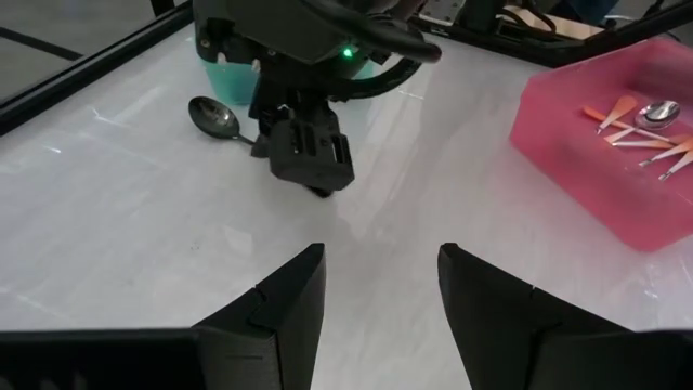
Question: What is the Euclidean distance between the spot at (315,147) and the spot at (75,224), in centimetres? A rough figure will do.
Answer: Roughly 21 cm

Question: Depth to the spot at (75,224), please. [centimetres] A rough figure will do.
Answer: Roughly 27 cm

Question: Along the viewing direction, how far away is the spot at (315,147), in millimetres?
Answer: Roughly 214 mm

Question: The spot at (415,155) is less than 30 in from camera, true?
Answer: Yes

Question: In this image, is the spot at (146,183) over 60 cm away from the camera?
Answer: No

